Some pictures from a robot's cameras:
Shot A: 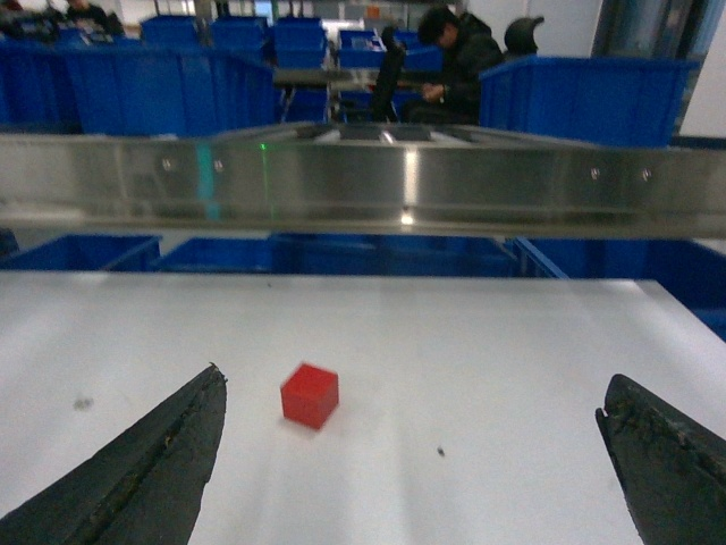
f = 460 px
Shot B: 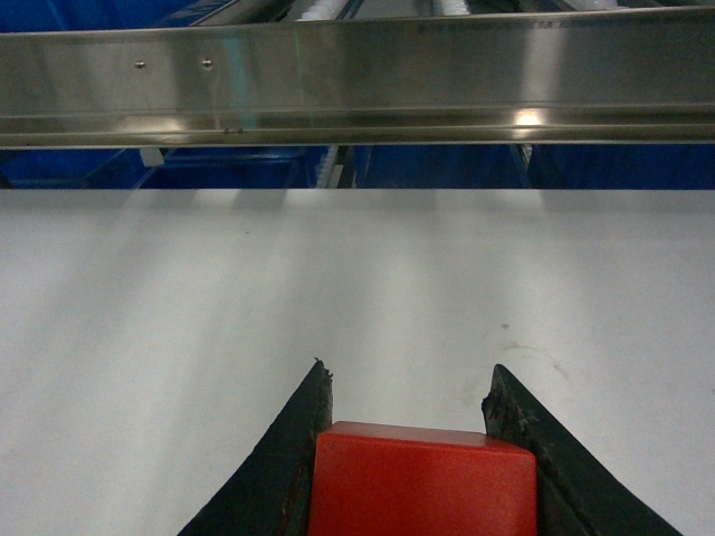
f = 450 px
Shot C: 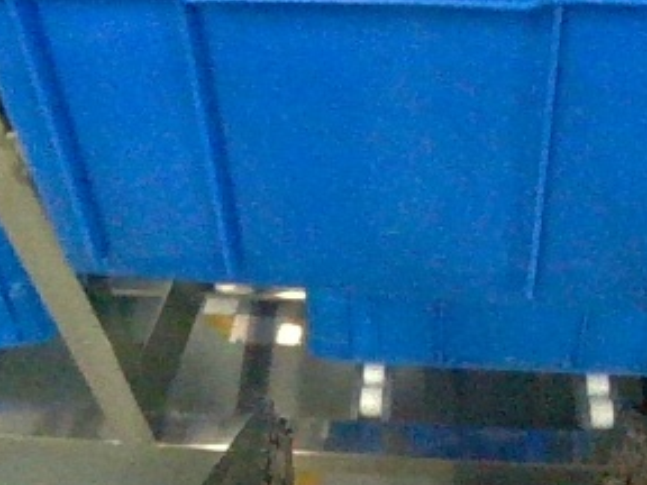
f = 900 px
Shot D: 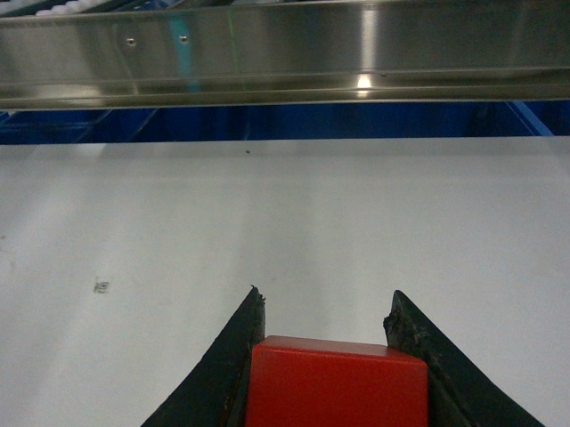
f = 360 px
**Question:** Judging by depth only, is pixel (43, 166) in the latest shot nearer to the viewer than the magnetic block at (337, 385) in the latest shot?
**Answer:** No

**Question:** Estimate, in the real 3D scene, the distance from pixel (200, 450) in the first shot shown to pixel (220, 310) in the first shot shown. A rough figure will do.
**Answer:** 18 in

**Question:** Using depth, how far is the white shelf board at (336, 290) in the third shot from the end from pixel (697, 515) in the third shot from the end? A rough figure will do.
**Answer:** 11 in

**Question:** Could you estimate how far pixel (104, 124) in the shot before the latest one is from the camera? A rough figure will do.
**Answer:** 15 in

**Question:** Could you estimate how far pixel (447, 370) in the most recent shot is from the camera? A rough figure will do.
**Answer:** 3 in

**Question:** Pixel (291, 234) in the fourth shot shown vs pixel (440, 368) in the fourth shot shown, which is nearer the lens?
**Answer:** Pixel (440, 368) in the fourth shot shown

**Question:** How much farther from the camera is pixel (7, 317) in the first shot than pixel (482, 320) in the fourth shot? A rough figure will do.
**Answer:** 8 in

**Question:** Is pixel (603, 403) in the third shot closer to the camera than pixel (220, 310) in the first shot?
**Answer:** No

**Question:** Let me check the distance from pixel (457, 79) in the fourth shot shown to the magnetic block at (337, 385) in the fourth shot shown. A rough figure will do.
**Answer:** 15 in

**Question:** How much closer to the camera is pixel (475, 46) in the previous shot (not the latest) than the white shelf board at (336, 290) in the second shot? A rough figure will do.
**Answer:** 3 in

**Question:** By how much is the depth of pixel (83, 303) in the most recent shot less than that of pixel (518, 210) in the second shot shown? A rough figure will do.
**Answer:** 4 in

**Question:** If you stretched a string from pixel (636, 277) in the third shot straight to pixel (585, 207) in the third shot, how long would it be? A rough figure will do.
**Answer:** 2 in

